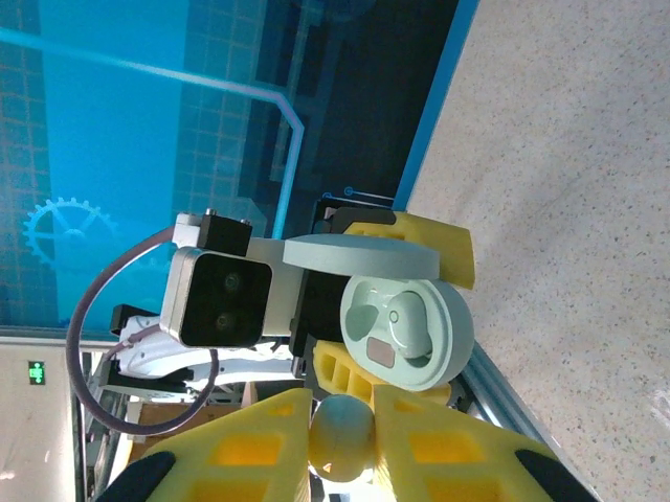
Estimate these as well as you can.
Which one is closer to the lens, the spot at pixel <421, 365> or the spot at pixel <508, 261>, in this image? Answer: the spot at pixel <421, 365>
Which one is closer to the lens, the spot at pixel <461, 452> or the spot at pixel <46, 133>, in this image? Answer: the spot at pixel <461, 452>
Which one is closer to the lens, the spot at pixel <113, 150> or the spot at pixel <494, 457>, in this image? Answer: the spot at pixel <494, 457>
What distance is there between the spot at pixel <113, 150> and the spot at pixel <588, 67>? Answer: 26.7 in
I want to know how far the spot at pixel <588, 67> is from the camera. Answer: 15.9 in
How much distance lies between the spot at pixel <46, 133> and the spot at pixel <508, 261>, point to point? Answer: 27.9 in
